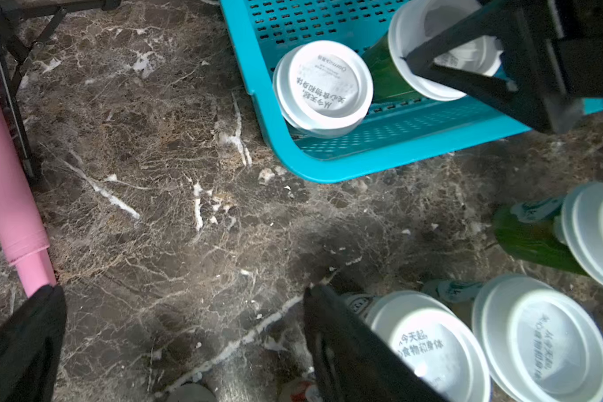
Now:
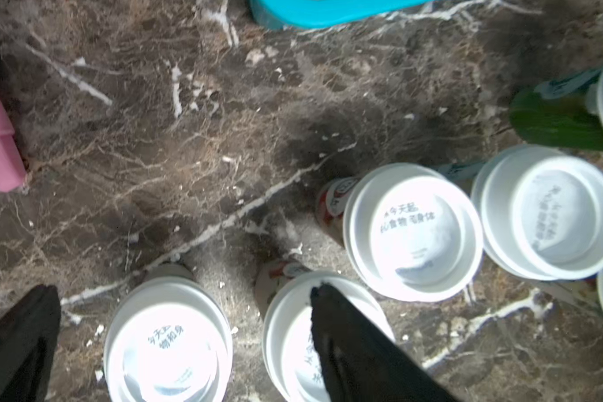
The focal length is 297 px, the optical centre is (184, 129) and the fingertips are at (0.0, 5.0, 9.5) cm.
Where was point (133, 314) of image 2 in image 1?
out of view
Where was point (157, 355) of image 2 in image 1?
out of view
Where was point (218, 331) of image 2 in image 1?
out of view
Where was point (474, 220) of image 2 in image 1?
[478, 350]
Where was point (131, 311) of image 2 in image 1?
out of view
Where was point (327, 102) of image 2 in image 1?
[333, 217]
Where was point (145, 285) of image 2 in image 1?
out of view
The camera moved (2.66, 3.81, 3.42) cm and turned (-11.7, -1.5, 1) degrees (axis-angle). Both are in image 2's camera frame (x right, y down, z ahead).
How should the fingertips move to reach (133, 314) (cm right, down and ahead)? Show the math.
In image 1: out of view, so can't triangulate
Depth ≈ 15.6 cm
Right of the camera ≈ -2.7 cm
Down from the camera ≈ 9.1 cm
From the fingertips = (right, down, depth) - fingertips = (-2.7, 9.1, 15.6) - (0.0, 5.0, 9.5) = (-2.7, 4.1, 6.1) cm
Is that point where the fingertips would close? no
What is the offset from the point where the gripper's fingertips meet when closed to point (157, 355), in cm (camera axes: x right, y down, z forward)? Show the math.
In image 1: out of view, so can't triangulate
Depth ≈ 16.0 cm
Right of the camera ≈ -1.4 cm
Down from the camera ≈ 11.4 cm
From the fingertips = (right, down, depth) - fingertips = (-1.4, 11.4, 16.0) - (0.0, 5.0, 9.5) = (-1.4, 6.4, 6.5) cm
Is that point where the fingertips would close? no
